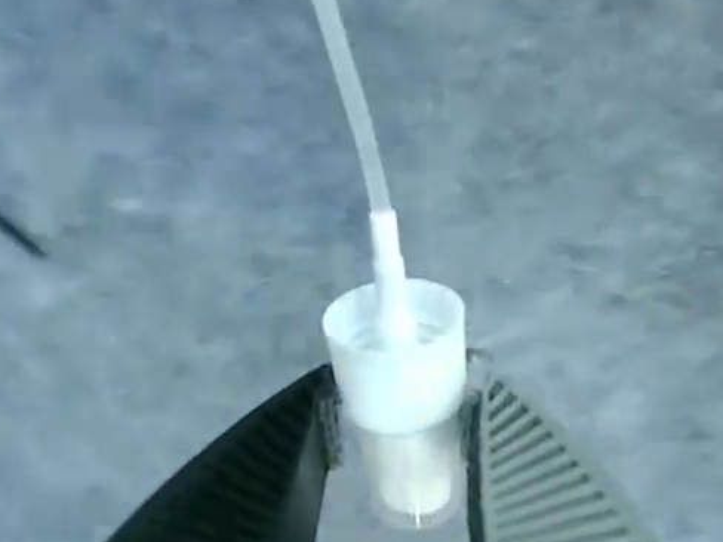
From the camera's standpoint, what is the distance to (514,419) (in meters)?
0.108

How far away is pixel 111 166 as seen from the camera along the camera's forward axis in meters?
0.149

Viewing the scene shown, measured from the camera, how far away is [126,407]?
0.564 ft

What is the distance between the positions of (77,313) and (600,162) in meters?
0.125

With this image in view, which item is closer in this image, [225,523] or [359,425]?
[225,523]

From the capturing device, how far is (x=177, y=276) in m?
0.157

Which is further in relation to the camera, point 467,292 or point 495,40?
point 467,292

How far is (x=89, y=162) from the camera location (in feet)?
0.488

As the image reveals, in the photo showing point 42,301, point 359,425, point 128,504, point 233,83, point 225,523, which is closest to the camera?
point 225,523

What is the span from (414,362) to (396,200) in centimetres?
4.8

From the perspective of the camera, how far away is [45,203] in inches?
6.02

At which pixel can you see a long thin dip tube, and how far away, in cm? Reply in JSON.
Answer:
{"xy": [344, 80], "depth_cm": 13.9}

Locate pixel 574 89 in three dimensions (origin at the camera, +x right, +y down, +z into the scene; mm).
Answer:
(43, -37, 136)

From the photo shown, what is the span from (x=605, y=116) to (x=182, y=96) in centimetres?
8.8

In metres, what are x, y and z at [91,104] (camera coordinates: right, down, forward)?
(-0.057, -0.035, 0.144)

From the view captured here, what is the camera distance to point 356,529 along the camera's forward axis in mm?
182

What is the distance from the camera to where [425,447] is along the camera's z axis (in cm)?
11.7

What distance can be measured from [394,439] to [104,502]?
0.107m
